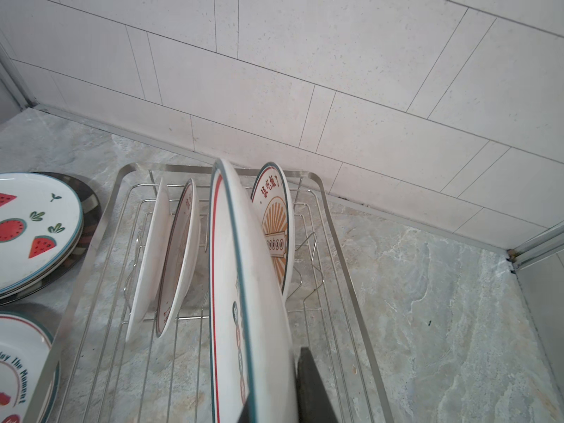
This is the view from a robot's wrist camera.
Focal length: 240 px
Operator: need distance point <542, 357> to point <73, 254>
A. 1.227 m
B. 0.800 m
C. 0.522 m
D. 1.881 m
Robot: B
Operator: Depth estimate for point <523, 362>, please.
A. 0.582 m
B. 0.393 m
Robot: B
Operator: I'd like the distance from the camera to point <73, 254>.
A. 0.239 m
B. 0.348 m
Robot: B
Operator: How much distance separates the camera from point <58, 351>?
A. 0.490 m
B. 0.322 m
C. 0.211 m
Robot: C
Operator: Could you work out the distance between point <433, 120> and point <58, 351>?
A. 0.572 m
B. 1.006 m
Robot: A
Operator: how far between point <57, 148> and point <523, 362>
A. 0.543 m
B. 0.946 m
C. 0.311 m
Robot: B
